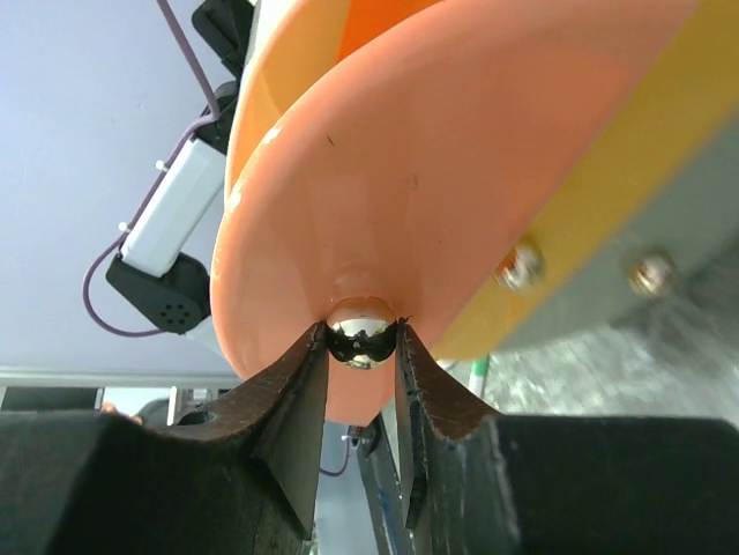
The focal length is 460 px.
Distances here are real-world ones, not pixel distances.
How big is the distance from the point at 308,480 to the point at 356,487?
0.753 metres

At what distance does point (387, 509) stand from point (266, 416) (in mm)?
650

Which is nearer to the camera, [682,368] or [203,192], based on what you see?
[682,368]

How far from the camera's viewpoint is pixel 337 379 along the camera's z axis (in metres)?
0.182

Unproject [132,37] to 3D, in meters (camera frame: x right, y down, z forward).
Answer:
(-0.371, -0.357, 0.676)

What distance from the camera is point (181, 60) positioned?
0.708m

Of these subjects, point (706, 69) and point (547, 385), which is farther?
point (547, 385)

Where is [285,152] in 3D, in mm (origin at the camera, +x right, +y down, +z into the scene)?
(-21, -28, 103)

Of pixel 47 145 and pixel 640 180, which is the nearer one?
pixel 640 180

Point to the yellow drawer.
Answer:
(647, 139)

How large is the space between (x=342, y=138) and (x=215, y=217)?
32.59 inches

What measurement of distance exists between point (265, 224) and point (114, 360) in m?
0.998

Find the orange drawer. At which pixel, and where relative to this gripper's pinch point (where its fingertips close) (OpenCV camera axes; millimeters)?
(439,150), offset (20, -48, -42)

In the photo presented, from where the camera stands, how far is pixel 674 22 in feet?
0.310

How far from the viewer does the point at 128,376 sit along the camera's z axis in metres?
0.969

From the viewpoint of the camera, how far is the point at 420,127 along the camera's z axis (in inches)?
4.01

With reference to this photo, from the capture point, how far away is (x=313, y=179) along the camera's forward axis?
108 mm

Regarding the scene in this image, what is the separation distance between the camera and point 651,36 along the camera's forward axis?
0.095 m

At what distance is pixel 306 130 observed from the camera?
99 millimetres
